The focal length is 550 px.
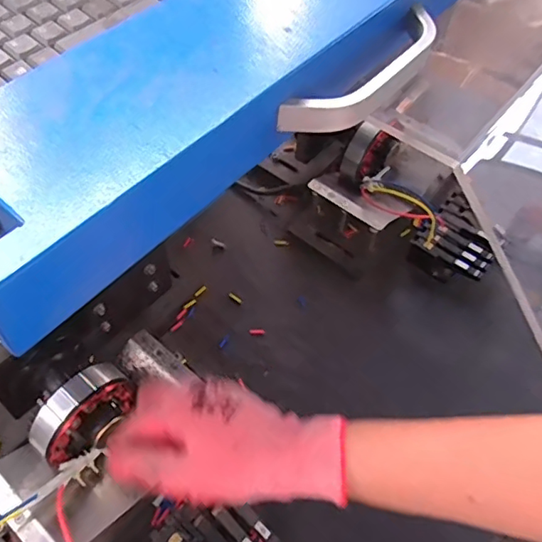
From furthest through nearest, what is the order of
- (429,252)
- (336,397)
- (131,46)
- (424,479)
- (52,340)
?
1. (429,252)
2. (336,397)
3. (52,340)
4. (424,479)
5. (131,46)

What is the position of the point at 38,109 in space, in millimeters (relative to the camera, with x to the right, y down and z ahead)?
(-108, -75, 245)

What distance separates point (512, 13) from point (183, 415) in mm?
1433

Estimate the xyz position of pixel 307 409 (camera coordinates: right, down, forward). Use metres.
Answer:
(0.035, 0.134, 0.558)

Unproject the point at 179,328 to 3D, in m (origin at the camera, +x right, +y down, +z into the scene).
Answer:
(-0.099, 0.061, 0.592)

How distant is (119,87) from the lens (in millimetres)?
258

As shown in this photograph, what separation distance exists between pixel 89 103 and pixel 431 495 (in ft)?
0.948

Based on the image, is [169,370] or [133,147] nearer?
[133,147]

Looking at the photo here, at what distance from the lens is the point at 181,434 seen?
360 millimetres

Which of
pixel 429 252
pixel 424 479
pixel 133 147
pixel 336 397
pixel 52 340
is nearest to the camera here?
pixel 133 147

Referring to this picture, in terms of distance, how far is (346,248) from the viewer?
649 millimetres

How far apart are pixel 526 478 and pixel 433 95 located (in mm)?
654

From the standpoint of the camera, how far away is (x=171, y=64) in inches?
10.62

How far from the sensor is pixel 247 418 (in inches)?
14.40

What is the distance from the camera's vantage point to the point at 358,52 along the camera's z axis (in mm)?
345

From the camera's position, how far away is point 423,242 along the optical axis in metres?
0.638

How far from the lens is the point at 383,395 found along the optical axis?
0.575 m

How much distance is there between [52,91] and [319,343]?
0.410 m

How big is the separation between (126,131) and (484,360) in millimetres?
487

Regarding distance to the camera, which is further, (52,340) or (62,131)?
(52,340)

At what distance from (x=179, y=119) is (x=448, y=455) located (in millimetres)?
247

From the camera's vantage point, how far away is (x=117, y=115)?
247 mm

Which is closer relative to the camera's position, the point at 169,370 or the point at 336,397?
the point at 169,370
